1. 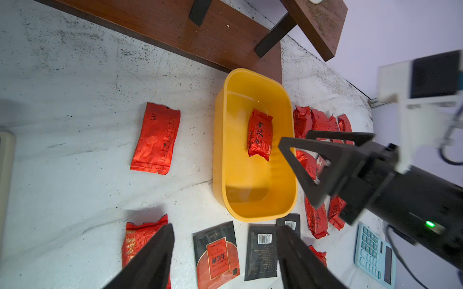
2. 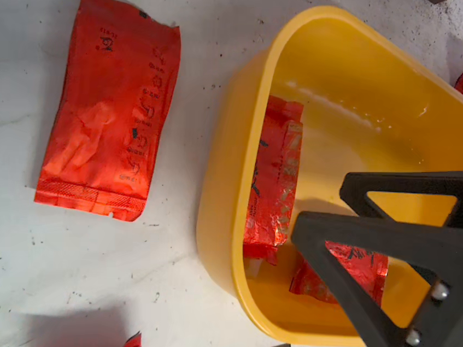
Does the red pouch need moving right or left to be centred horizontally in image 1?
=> right
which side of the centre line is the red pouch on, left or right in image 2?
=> left
